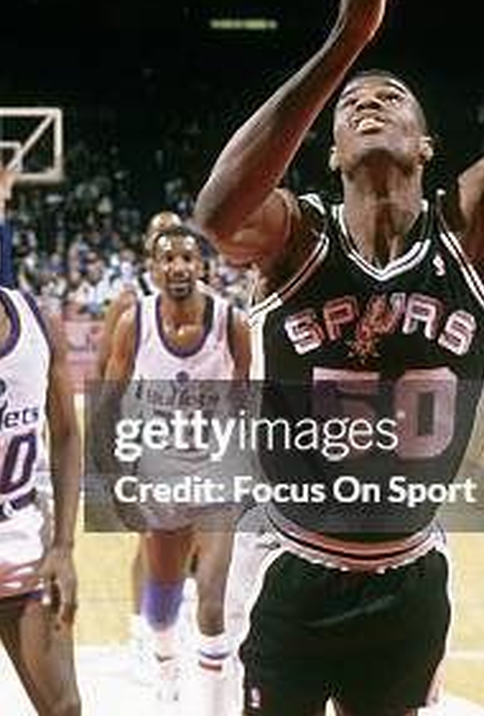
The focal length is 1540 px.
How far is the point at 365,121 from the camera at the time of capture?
10.0 ft

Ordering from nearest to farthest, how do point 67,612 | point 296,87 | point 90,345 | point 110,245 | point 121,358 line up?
point 296,87
point 67,612
point 121,358
point 90,345
point 110,245

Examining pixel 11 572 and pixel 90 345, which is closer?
pixel 11 572

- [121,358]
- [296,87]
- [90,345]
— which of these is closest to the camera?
[296,87]

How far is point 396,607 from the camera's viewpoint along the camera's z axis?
3344 mm

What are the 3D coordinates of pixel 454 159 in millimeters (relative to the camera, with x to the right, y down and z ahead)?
(2945, -2746, 21220)

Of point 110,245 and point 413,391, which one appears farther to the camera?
point 110,245

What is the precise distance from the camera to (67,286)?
18.8m

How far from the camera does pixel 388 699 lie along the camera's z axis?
3384 millimetres

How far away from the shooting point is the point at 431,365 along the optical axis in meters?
3.27

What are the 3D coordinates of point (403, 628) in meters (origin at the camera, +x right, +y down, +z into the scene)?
(0.34, 0.57, 3.35)

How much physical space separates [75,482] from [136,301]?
5.18ft

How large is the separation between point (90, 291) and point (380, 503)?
14.9 meters

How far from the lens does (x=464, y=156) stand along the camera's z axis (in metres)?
21.3

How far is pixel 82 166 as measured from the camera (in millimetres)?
23325

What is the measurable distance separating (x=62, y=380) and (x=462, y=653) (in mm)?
3044

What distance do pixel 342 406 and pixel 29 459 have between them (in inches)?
41.5

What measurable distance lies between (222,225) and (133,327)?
2.64 m

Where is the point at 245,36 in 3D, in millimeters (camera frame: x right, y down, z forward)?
(69, -5292, 25065)

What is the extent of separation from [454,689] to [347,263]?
3181 millimetres

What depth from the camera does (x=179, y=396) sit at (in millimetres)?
5501

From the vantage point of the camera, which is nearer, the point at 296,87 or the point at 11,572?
the point at 296,87

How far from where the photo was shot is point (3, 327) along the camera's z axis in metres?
3.94
